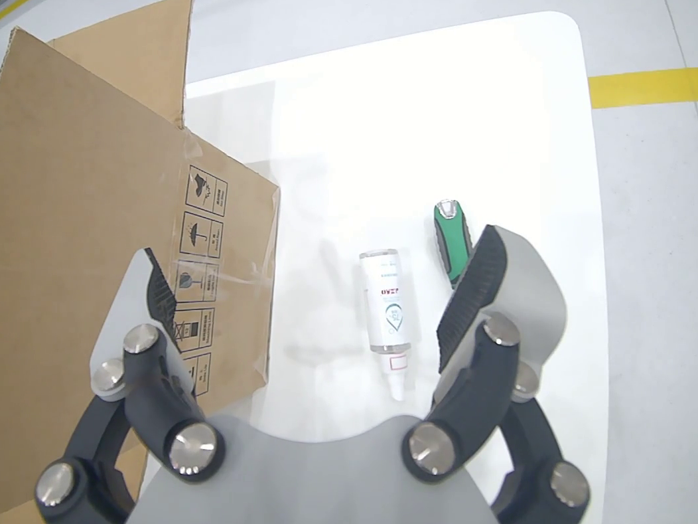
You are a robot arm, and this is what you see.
Query: Compared with the spot now at the image centre, does the brown cardboard box at (83,178) slip out of the picture earlier or later when the camera turns right?
Result: earlier
Query: To drag the brown cardboard box at (83,178) away from the centre of the photo, which way should it be pulled, right or left?
Result: left
